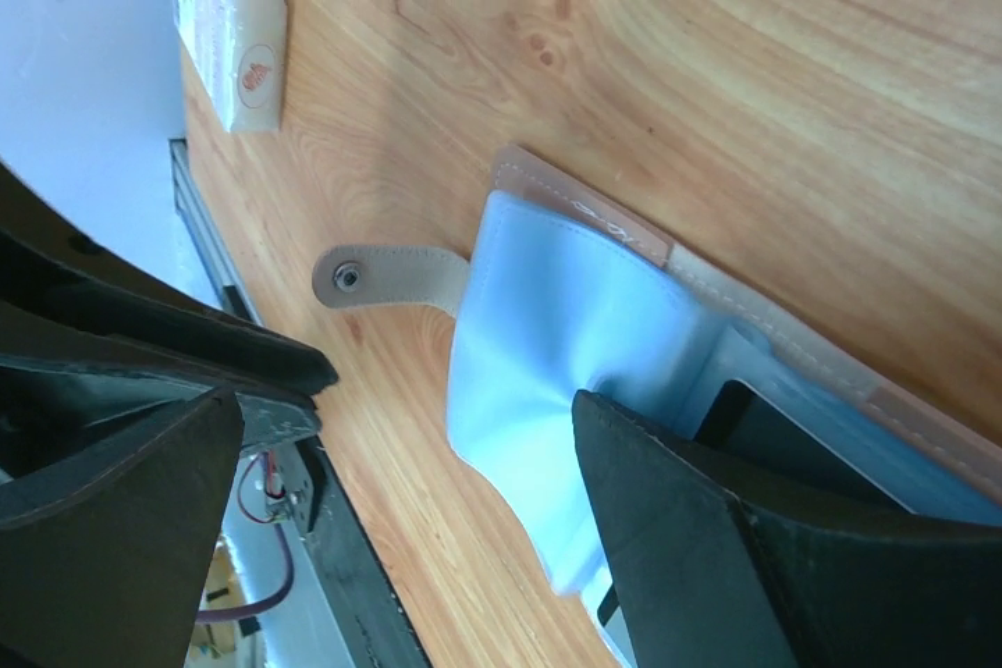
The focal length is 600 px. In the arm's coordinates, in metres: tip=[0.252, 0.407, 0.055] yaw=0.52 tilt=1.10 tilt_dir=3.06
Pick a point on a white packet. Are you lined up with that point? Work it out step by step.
White packet: pixel (233, 31)
Spot straight below the gripper: (499, 373)
Gap right in the image ~ -0.180 m
Gap up in the image ~ 0.104 m
Image right, in the arm's axes = (cos(yaw), sin(yaw)) = (cos(0.52), sin(0.52)) = (0.868, 0.497)
Image up, in the arm's axes = (-sin(yaw), cos(yaw)) = (-0.497, 0.868)
Move = gap right * image right + gap up * image up = -0.180 * (0.868, 0.497) + 0.104 * (-0.497, 0.868) = (-0.208, 0.001) m
Target = tip + move = (0.252, 0.407) + (-0.208, 0.001) = (0.044, 0.408) m
Distance to move = sqrt((-0.208)**2 + 0.001**2) = 0.208 m
Lined up (within 0.02 m)? 0.208 >= 0.02, so no
